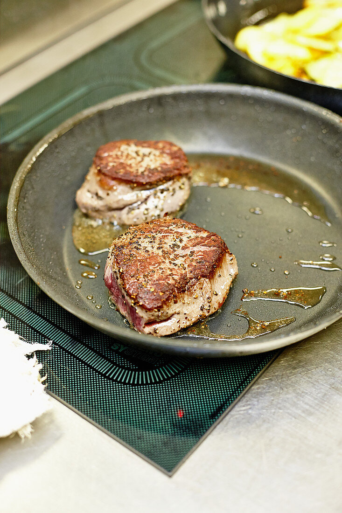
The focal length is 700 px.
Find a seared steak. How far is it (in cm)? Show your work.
Location: (169, 275)
Endpoints: (106, 284), (235, 263)
Apparent size = √((235 − 106)² + (284 − 263)²) = 131 px
Physical size ≈ 9.0 cm
Distance from the camera = focal length × physical size / apparent size = 700 × 9.0 / 131 = 48.1 cm
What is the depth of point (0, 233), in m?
0.548
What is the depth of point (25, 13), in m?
0.708
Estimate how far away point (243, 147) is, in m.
0.627
